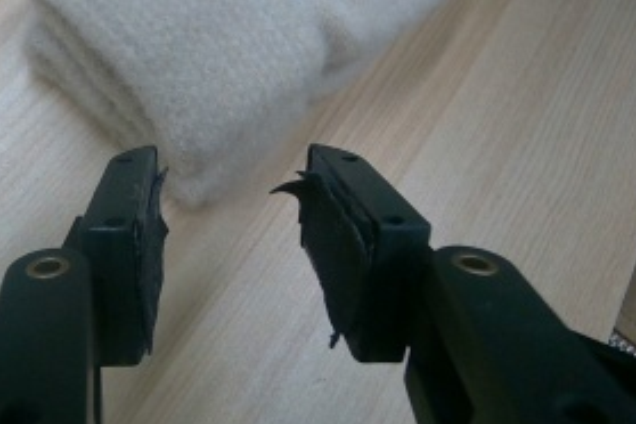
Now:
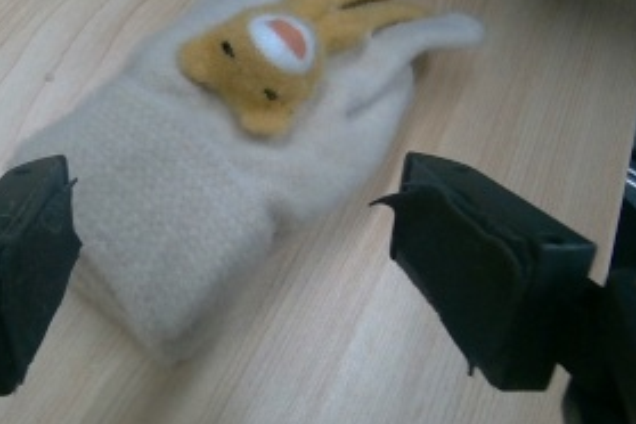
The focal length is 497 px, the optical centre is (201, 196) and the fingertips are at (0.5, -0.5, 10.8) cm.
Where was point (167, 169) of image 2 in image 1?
out of view
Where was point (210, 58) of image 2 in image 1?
out of view
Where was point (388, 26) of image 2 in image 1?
out of view
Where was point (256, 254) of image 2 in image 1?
[305, 75]
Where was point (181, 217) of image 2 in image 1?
[220, 25]
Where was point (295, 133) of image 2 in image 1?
out of view
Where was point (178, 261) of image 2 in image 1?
[217, 73]
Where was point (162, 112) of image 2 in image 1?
out of view
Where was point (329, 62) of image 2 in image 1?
out of view
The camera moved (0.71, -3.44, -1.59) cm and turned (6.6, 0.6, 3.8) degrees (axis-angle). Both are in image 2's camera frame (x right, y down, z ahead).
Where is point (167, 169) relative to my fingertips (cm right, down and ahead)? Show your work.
Match in image 1: out of view, so can't triangulate
Depth by eye: about 14.5 cm
Right of the camera = (x - centre x) * depth / focal length = (167 - 201) * 14.5 / 497 = -1.0 cm
Down from the camera = (y - centre y) * depth / focal length = (169 - 196) * 14.5 / 497 = -0.8 cm
From the fingertips = (right, down, depth) - fingertips = (-1.0, -0.8, 14.5) - (0.5, -0.5, 10.8) = (-1.5, -0.3, 3.7) cm
Between the fingers? no
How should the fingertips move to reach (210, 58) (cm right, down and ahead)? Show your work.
Match in image 1: out of view, so can't triangulate
Depth by eye: about 15.6 cm
Right of the camera = (x - centre x) * depth / focal length = (210 - 201) * 15.6 / 497 = 0.3 cm
Down from the camera = (y - centre y) * depth / focal length = (58 - 196) * 15.6 / 497 = -4.3 cm
From the fingertips = (right, down, depth) - fingertips = (0.3, -4.3, 15.6) - (0.5, -0.5, 10.8) = (-0.2, -3.8, 4.8) cm
Between the fingers? no
